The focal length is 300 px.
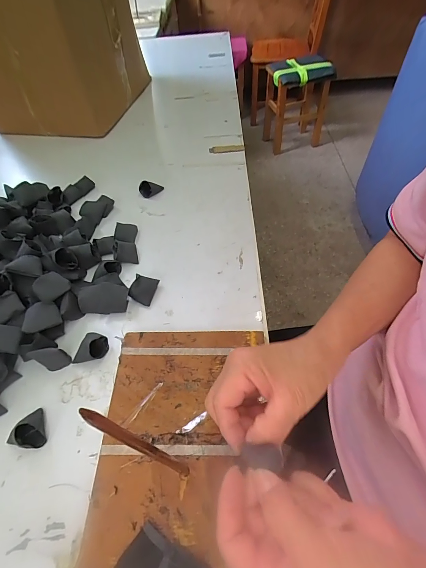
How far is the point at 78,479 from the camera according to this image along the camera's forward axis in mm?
306

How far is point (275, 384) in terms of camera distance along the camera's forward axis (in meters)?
0.22

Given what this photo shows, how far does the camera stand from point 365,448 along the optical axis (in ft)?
0.99

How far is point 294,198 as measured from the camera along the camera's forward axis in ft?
5.75

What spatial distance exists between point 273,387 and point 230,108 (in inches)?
32.42

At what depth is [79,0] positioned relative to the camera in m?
0.54

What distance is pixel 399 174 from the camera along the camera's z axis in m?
1.14

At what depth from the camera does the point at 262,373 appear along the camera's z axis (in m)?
0.22

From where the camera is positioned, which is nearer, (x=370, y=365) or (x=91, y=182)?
(x=370, y=365)

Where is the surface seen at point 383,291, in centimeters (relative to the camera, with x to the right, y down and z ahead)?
(16.6, 0.7, 29.6)

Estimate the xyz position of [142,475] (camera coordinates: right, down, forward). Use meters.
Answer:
(-0.068, 0.186, 0.296)

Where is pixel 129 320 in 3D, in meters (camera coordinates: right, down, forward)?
(-0.115, 0.050, 0.418)

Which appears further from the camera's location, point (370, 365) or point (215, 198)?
point (215, 198)

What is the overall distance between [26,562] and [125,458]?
11.3 cm

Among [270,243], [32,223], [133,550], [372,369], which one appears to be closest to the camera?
[133,550]

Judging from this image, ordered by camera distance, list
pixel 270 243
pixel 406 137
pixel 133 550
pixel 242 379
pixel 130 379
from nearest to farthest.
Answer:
1. pixel 242 379
2. pixel 133 550
3. pixel 130 379
4. pixel 406 137
5. pixel 270 243

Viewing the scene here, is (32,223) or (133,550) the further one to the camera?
(32,223)

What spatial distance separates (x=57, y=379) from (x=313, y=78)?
1.90m

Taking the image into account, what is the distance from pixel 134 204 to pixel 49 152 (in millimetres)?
311

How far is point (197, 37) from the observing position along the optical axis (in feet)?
3.60

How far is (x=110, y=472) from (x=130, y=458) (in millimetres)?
21

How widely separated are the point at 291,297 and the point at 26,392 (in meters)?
1.12

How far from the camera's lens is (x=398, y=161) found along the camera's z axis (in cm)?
112.3
